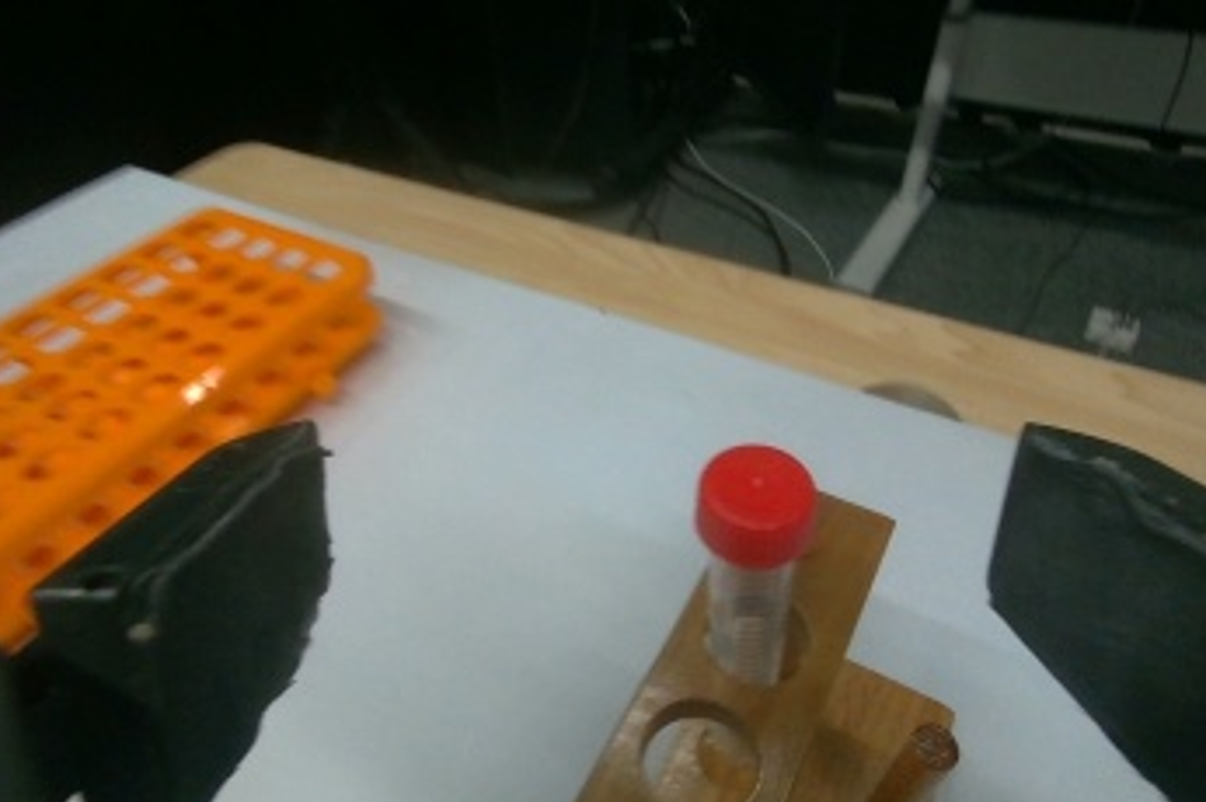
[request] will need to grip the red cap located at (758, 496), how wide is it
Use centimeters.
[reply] roughly 2 centimeters
